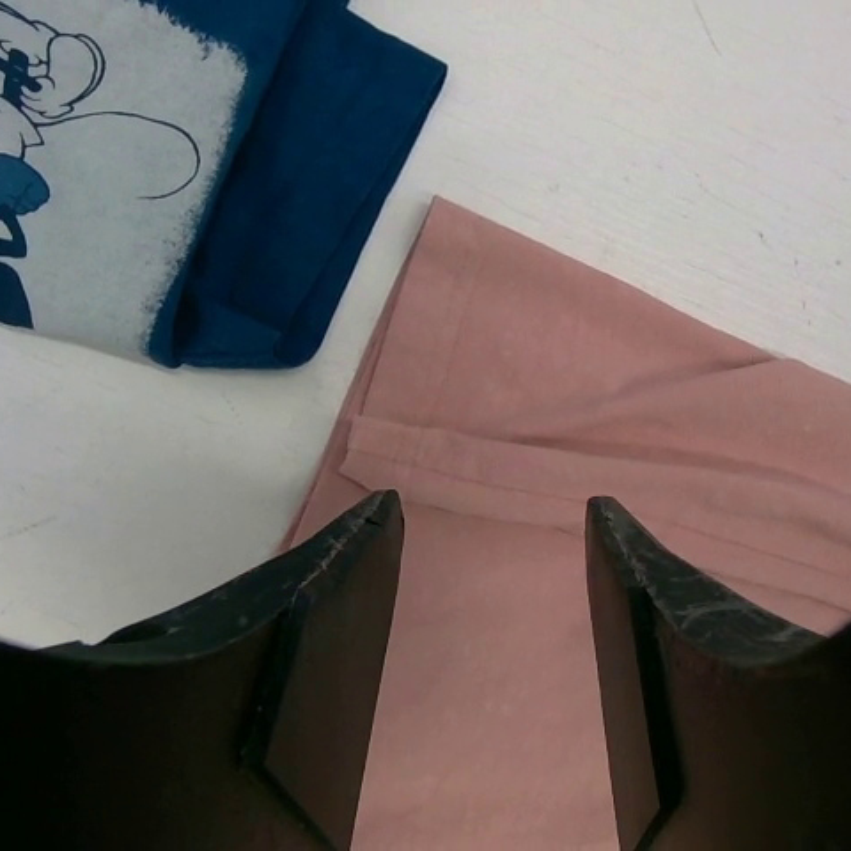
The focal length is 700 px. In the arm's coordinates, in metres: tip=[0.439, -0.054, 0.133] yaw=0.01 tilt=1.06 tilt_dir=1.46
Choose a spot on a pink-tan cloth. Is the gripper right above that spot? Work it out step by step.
Pink-tan cloth: pixel (525, 385)
Where the gripper would land: (439, 525)
Error right in the image ≈ 0.032 m
Error up in the image ≈ 0.055 m
Image right, in the arm's axes = (cos(yaw), sin(yaw)) = (cos(0.01), sin(0.01)) = (1.000, 0.010)
Image up, in the arm's axes = (-sin(yaw), cos(yaw)) = (-0.010, 1.000)
Move = error right × image right + error up × image up = 0.032 × (1.000, 0.010) + 0.055 × (-0.010, 1.000) = (0.031, 0.055) m
Target = tip + move = (0.439, -0.054) + (0.031, 0.055) = (0.470, 0.001) m
Length of the move = √(0.031² + 0.055²) = 0.063 m
Lined up (within 0.02 m)? 0.063 ≥ 0.02, so no
